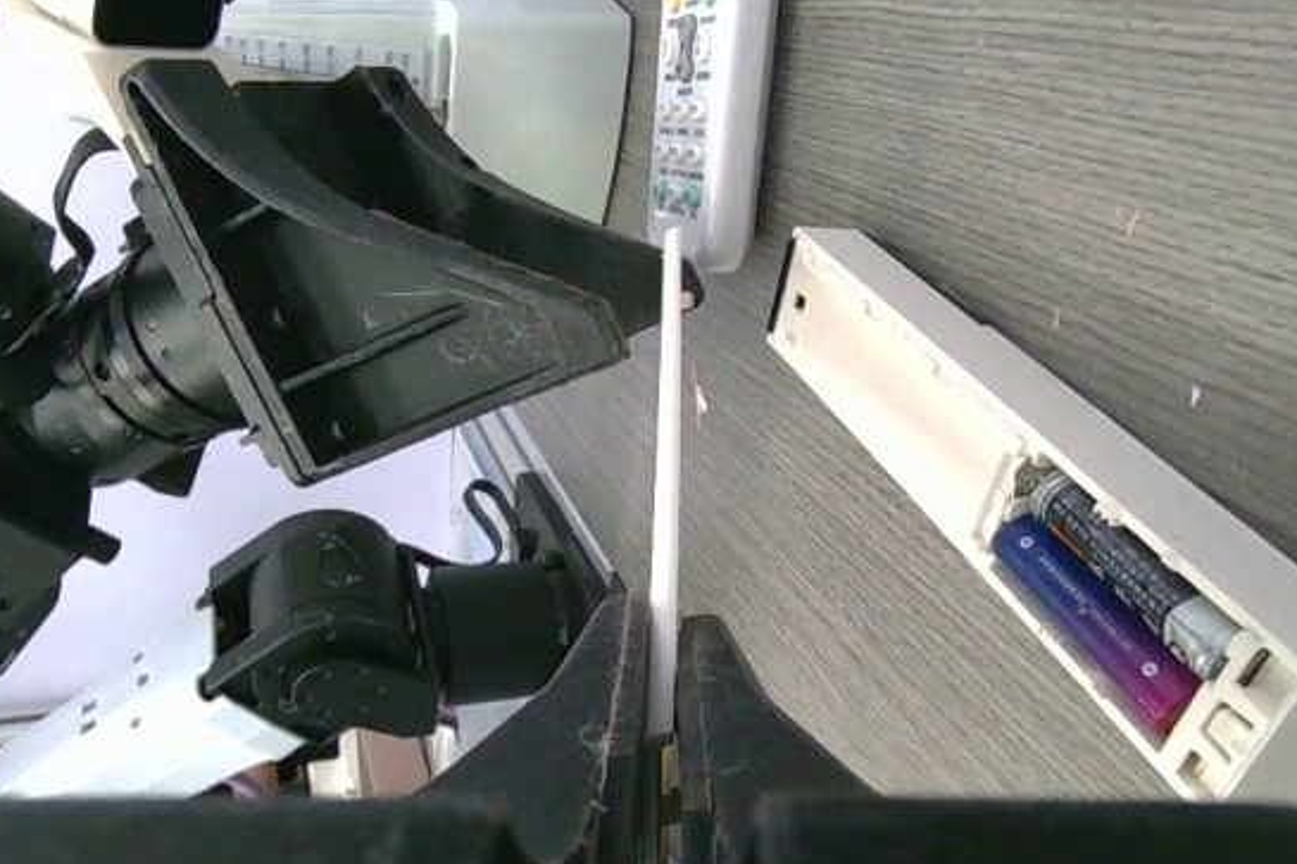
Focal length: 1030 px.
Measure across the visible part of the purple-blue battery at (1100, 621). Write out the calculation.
True size ≈ 4.1 cm
Opposite edges: (1010, 523), (1182, 711)
Apparent size = √((1182 - 1010)² + (711 - 523)²) = 255 px
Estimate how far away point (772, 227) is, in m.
0.291
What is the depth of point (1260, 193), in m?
0.152
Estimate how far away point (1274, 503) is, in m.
0.153
